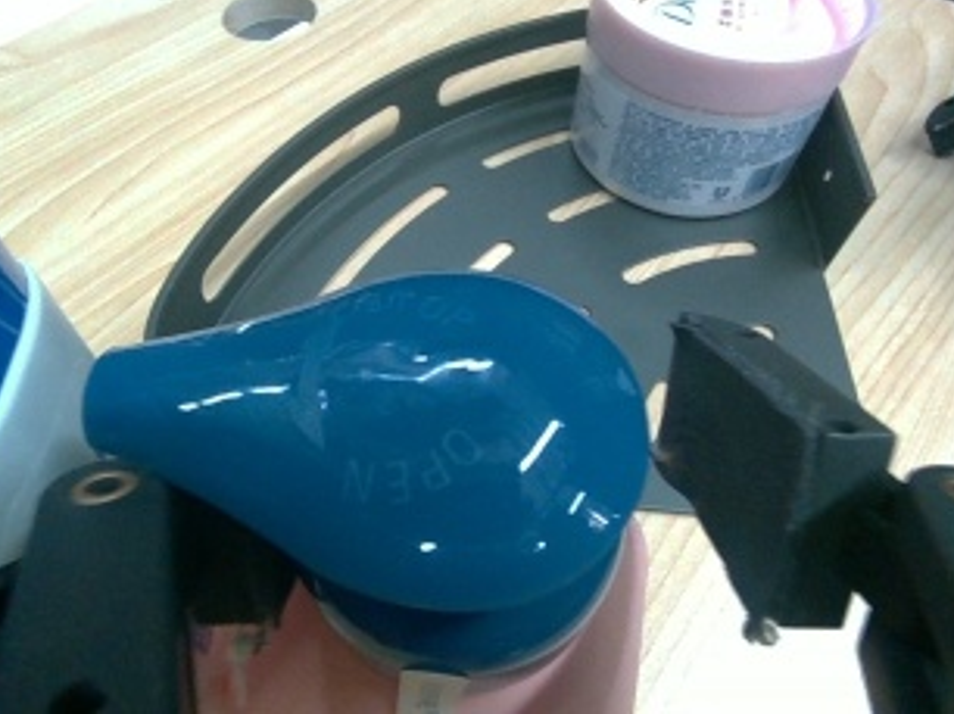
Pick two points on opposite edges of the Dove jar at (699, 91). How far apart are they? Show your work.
Physical size: about 8.8 cm
Opposite edges: (578, 91), (833, 91)
Apparent size = 833 - 578 = 255 px
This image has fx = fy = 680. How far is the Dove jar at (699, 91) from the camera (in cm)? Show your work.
Depth = focal length * physical size / apparent size = 680 * 8.8 / 255 = 23.5 cm
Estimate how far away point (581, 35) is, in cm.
29.5
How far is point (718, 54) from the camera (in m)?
0.214
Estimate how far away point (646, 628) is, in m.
0.185
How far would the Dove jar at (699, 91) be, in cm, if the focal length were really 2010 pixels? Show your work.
Depth = focal length * physical size / apparent size = 2010 * 8.8 / 255 = 69.4 cm
